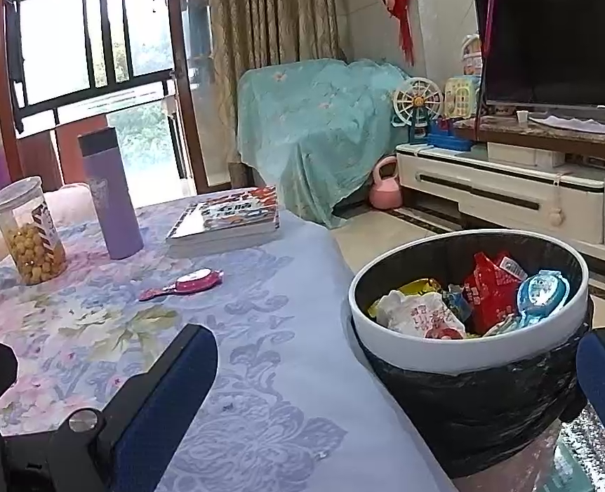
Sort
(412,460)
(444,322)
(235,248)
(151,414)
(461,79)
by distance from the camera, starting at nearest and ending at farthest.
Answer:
1. (151,414)
2. (412,460)
3. (444,322)
4. (235,248)
5. (461,79)

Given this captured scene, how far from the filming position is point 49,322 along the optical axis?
1.566 feet

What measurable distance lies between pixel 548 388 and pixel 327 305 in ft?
0.696

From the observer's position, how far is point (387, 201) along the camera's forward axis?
7.234 ft

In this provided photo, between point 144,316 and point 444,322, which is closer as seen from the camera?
point 444,322

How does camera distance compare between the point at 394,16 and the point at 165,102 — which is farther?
the point at 165,102

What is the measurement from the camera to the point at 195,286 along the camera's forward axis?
493mm

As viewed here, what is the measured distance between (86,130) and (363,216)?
2.954 m

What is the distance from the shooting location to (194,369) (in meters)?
0.107

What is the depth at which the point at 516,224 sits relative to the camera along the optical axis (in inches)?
58.60

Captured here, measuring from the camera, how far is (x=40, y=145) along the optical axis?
343.0cm

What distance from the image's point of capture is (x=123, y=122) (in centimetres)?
375.9

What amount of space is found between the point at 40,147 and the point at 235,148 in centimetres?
212.9

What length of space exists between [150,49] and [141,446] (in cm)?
438.6

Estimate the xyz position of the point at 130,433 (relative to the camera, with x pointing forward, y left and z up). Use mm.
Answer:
(78, 37, -38)

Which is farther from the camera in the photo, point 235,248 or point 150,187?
point 150,187

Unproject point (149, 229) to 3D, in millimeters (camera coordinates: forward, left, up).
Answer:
(791, 297, 26)

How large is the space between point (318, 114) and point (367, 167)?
15.15 inches

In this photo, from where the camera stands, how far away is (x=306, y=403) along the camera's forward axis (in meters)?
0.282

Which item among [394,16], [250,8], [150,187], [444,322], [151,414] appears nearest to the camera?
[151,414]

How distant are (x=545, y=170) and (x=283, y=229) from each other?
1.151 meters

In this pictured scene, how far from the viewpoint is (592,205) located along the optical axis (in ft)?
3.736

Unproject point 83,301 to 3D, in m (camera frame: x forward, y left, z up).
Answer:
(0.523, 0.299, -0.079)
